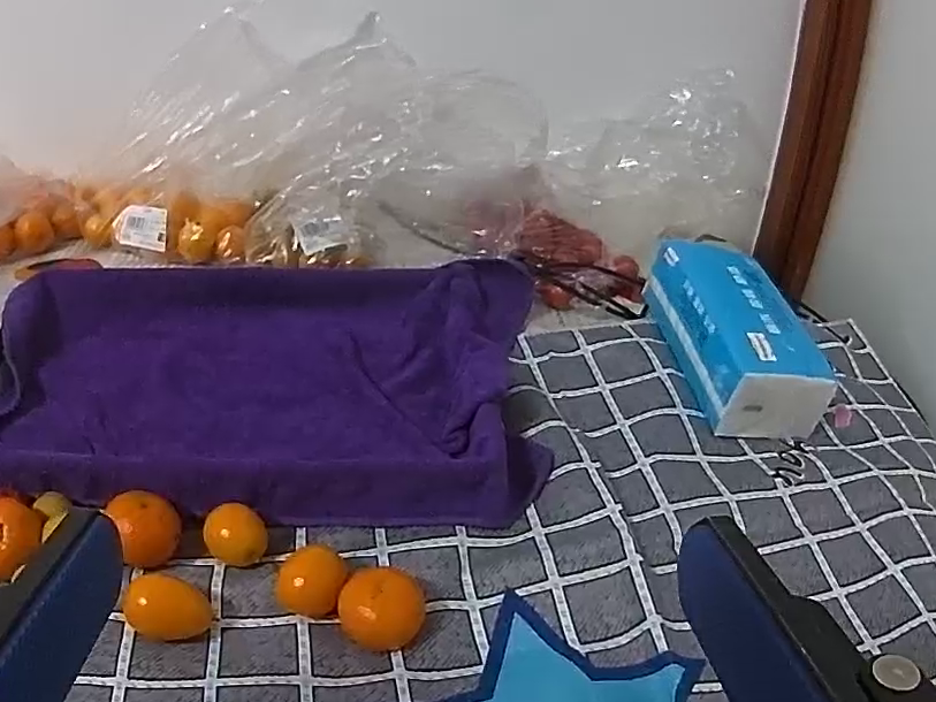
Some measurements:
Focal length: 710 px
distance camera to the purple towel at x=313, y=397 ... 0.445 metres
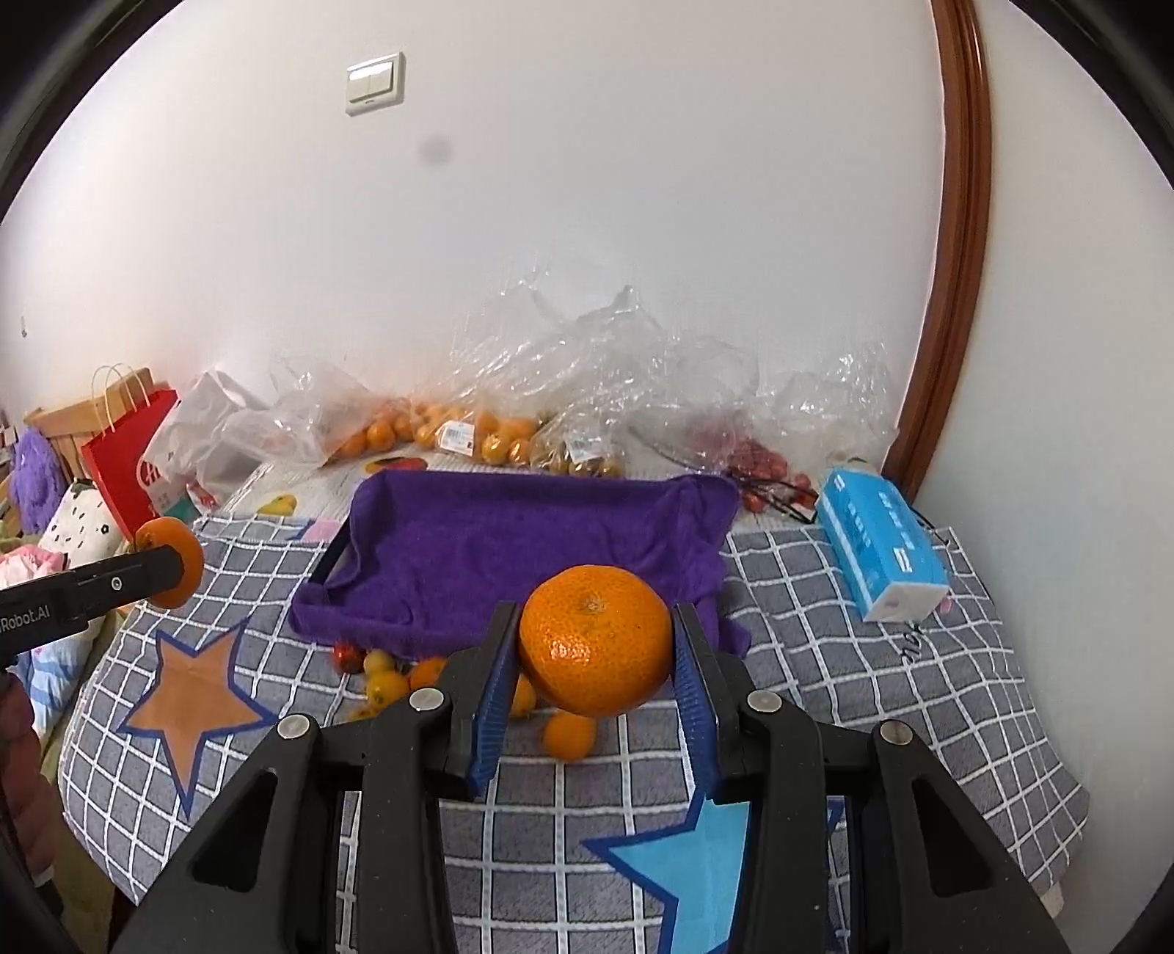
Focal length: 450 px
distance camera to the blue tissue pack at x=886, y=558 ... 0.323 metres
